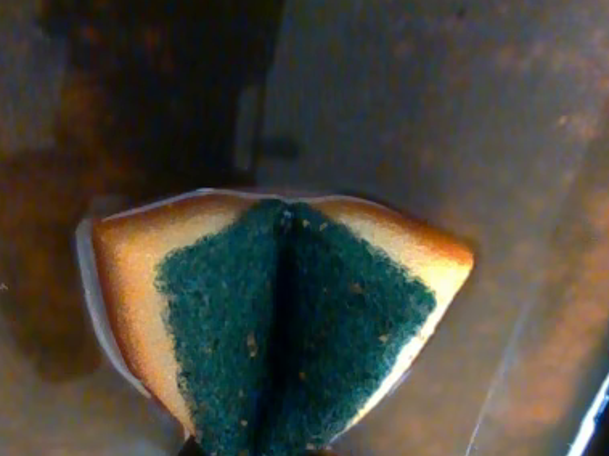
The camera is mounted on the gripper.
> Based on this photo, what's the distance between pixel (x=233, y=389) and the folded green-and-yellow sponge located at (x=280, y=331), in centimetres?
1.1 centimetres.
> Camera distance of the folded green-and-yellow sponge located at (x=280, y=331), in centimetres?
7.4 centimetres.
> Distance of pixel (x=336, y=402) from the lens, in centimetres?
7.0 centimetres.
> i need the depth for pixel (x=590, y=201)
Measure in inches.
3.9 inches.
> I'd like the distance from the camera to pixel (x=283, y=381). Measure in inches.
2.9 inches.
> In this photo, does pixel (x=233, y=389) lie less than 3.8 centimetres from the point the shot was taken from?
No.
